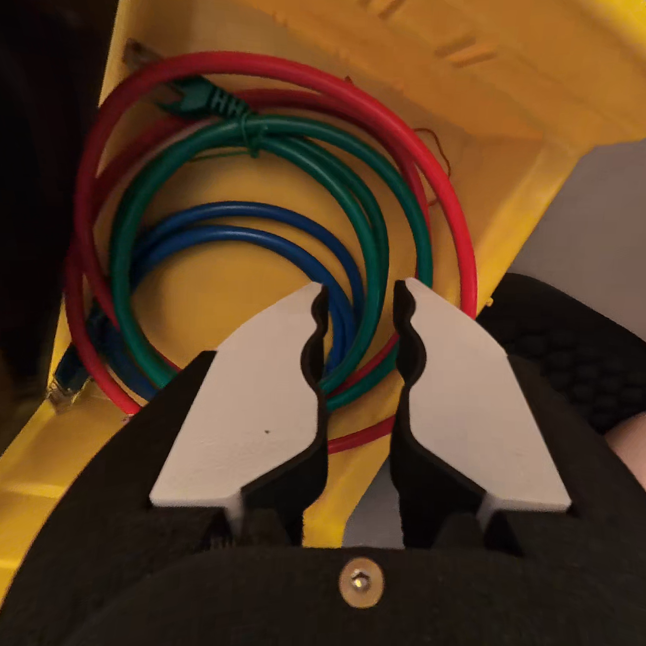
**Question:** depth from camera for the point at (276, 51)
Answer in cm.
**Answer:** About 14 centimeters.

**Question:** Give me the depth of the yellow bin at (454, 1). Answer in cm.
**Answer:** About 7 centimeters.

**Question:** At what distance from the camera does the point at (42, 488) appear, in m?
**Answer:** About 0.17 meters.

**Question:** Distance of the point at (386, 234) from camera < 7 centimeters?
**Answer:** No.

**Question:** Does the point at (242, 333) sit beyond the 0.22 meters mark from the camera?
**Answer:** No.

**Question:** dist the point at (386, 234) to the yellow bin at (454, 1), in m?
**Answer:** About 0.09 meters.

